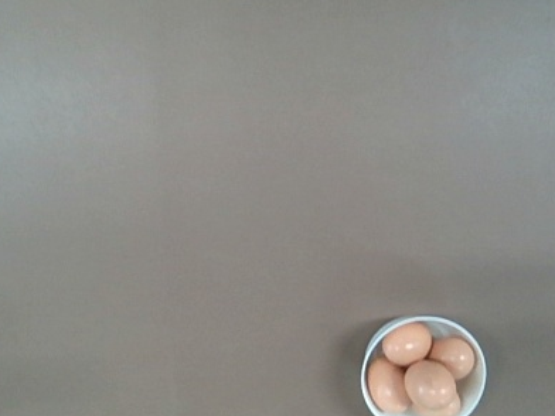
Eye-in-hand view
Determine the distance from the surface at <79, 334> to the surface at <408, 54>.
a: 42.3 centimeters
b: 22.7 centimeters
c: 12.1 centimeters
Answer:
a
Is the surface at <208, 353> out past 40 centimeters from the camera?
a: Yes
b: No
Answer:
a
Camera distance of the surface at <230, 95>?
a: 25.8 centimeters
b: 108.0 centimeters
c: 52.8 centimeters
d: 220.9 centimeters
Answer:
c
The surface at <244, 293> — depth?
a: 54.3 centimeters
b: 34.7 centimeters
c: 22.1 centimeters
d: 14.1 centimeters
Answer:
a
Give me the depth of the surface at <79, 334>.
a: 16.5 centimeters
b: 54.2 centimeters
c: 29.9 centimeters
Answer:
b
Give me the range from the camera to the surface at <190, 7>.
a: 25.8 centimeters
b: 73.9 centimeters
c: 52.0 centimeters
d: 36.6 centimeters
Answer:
c
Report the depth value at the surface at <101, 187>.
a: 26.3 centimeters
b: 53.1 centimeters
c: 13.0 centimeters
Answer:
b
